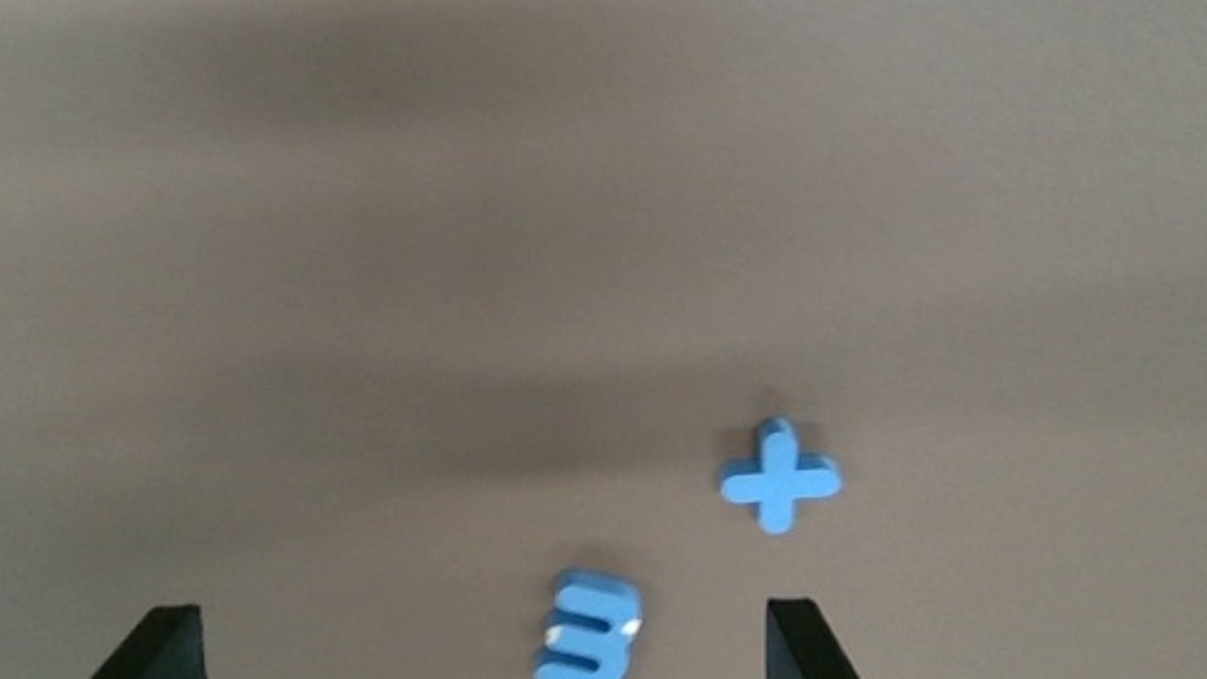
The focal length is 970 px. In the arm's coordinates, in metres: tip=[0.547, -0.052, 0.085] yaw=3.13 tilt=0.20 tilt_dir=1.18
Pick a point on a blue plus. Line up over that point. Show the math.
Blue plus: pixel (777, 478)
Going straight down, the gripper lands at: (529, 394)
Error right in the picture ≈ 0.064 m
Error up in the picture ≈ -0.019 m
Picture right, in the arm's axes = (cos(yaw), sin(yaw)) = (cos(3.13), sin(3.13)) = (-1.000, 0.012)
Picture up, in the arm's axes = (-sin(yaw), cos(yaw)) = (-0.012, -1.000)
Move = error right × picture right + error up × picture up = 0.064 × (-1.000, 0.012) + (-0.019) × (-0.012, -1.000) = (-0.064, 0.020) m
New position = tip + move = (0.547, -0.052) + (-0.064, 0.020) = (0.483, -0.032) m
Length of the move = √((-0.064)² + 0.020²) = 0.067 m
Lined up before the move (within 0.02 m)? 0.067 ≥ 0.02, so no
